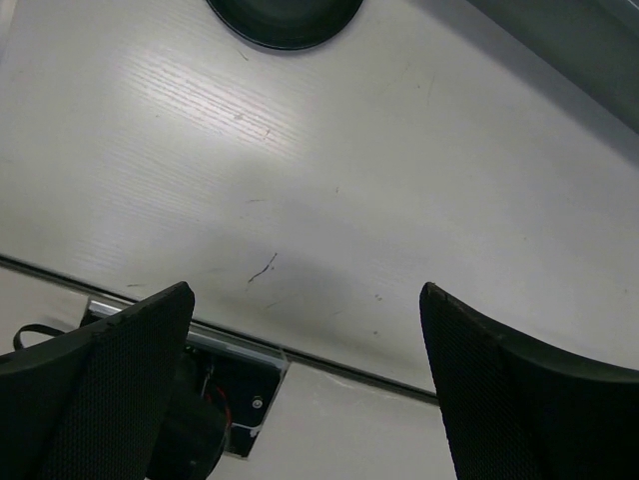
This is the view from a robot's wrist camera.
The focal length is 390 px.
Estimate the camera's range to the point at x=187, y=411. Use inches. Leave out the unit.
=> 10.8
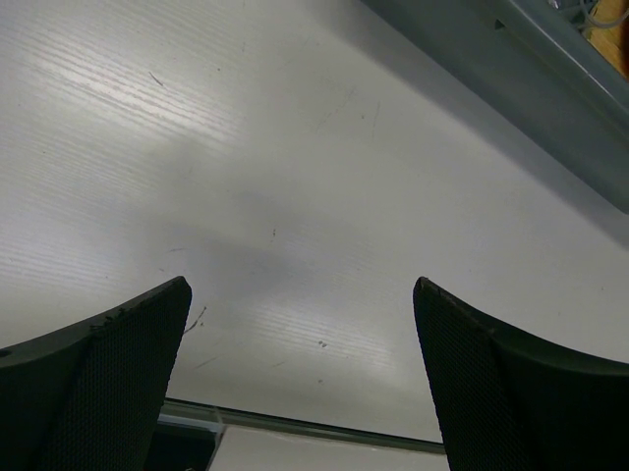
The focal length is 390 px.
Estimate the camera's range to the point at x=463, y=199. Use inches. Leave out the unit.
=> 15.0
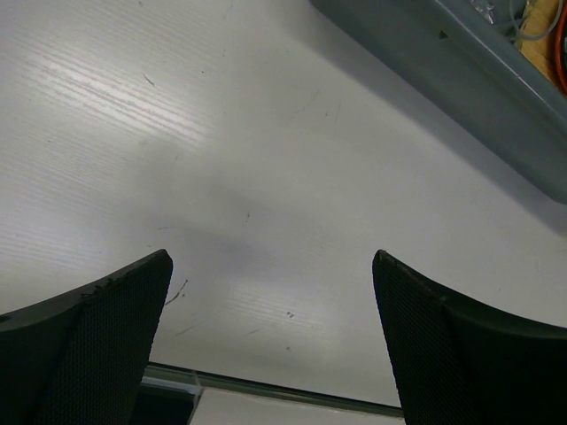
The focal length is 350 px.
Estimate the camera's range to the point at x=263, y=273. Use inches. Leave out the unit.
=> 13.8
